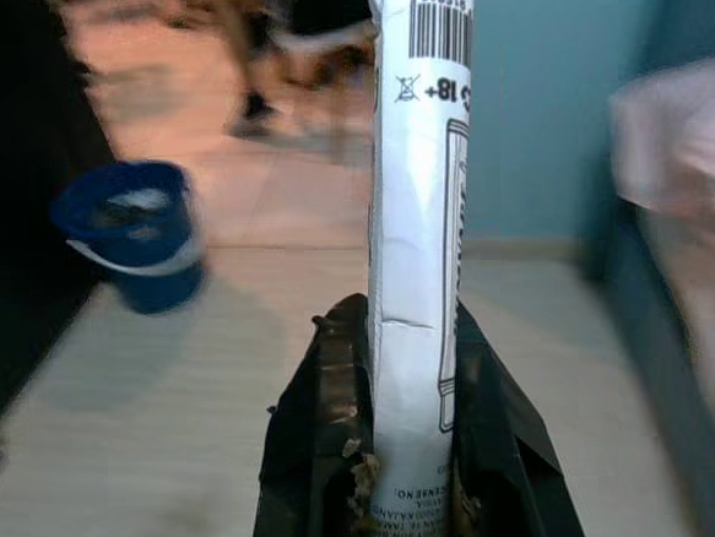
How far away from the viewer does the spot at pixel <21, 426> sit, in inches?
39.2 in
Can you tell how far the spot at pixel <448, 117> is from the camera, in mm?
68 mm
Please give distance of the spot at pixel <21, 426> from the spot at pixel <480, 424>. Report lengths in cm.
120.2 cm
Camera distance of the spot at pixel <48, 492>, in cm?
89.9 cm
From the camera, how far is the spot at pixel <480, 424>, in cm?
6.3 cm
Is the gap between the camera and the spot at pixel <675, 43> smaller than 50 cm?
no
